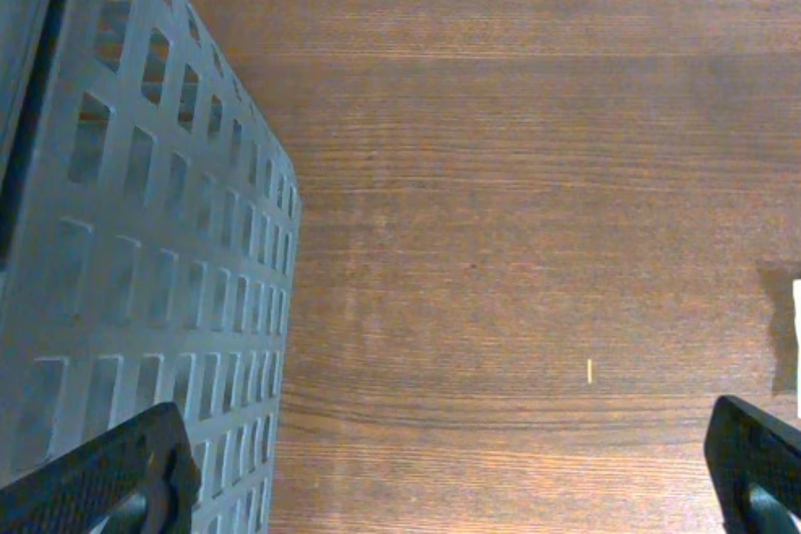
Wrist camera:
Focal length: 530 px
Right now, the grey plastic lattice basket at column 151, row 271 is 133 mm from the gripper tips.
